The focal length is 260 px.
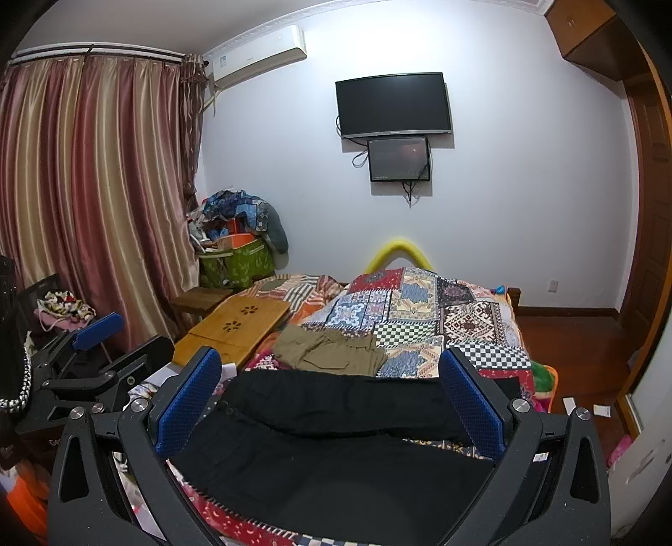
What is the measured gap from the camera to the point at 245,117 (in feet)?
5.76

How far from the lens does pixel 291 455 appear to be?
37.1cm

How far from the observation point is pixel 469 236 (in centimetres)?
154.6

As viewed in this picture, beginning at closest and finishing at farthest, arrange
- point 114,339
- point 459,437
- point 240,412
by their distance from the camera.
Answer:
1. point 459,437
2. point 240,412
3. point 114,339

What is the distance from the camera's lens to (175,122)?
5.195 ft

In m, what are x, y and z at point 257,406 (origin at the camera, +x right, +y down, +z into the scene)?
(-0.147, 0.265, 0.479)

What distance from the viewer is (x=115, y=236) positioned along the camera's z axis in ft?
4.03

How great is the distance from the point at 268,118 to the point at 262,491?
213.8 centimetres

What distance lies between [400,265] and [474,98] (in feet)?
4.28

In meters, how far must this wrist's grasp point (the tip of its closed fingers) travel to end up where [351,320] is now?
0.77

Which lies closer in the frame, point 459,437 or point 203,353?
point 203,353

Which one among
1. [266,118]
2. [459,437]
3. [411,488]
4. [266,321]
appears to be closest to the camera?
[411,488]

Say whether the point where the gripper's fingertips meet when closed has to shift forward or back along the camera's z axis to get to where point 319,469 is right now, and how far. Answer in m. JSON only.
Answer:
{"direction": "forward", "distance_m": 0.203}

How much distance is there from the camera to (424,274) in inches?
41.96

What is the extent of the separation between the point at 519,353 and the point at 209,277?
1967 mm

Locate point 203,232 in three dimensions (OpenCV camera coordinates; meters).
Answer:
(-1.003, -0.363, 1.887)

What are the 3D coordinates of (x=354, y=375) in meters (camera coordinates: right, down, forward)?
(0.061, 0.226, 0.576)

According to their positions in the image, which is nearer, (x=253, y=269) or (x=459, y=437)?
(x=459, y=437)

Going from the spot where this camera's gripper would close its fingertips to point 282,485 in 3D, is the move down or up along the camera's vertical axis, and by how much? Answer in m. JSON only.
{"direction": "down", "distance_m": 0.287}

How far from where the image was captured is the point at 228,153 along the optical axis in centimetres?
192.5

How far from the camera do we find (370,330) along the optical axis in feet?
2.73

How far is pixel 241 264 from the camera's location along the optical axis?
174.5cm

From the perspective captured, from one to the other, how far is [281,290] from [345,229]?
0.76 metres

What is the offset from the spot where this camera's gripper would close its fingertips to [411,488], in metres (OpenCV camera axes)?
(0.120, 0.271, 0.143)

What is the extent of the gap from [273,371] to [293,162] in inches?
62.88

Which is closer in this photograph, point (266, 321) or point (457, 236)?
point (266, 321)

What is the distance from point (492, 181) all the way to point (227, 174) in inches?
81.04
